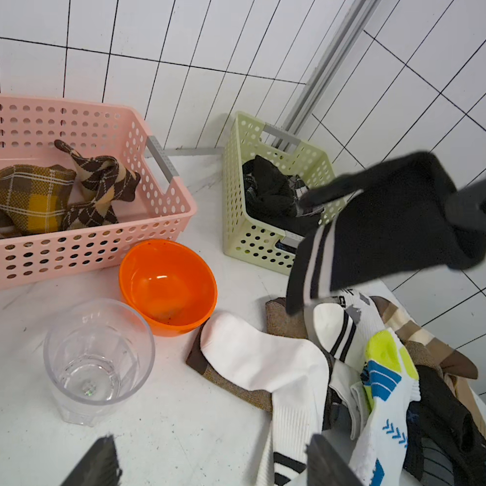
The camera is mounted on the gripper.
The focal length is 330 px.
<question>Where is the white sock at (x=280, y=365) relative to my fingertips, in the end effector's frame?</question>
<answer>9.1 cm right, 17.9 cm down, 22.2 cm forward</answer>
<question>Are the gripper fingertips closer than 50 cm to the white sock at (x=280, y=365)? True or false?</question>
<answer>true</answer>
